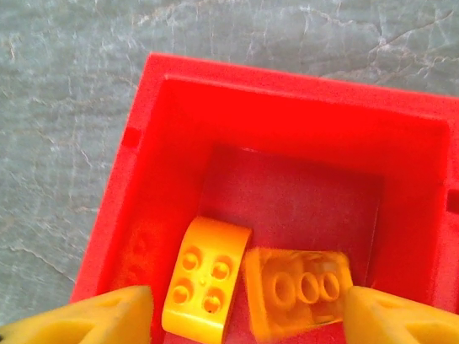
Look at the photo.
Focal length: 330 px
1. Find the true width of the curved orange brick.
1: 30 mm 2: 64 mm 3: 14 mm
1: 30 mm
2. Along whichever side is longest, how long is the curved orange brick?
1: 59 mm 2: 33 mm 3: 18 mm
1: 59 mm
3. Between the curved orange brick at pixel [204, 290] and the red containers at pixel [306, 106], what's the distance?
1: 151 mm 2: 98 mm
2: 98 mm
